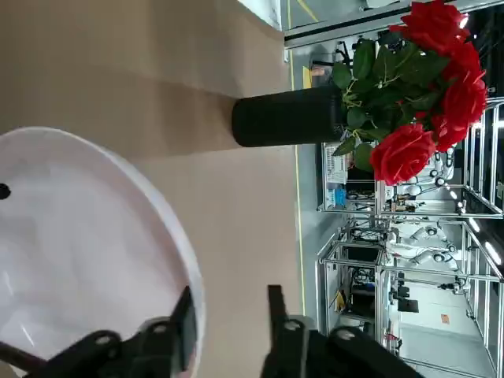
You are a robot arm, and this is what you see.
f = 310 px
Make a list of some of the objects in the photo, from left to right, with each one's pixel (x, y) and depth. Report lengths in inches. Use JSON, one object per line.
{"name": "white basin", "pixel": [88, 244], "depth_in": 6.5}
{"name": "black vase", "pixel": [308, 116], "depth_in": 19.6}
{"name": "metal frame", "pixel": [375, 20], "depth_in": 24.3}
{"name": "red rose", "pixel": [403, 153], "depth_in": 16.5}
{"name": "red rose", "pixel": [434, 25], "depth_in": 15.6}
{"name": "red rose", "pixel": [447, 134], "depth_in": 17.9}
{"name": "red rose", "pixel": [464, 102], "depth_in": 15.8}
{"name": "red rose", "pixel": [465, 57], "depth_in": 16.1}

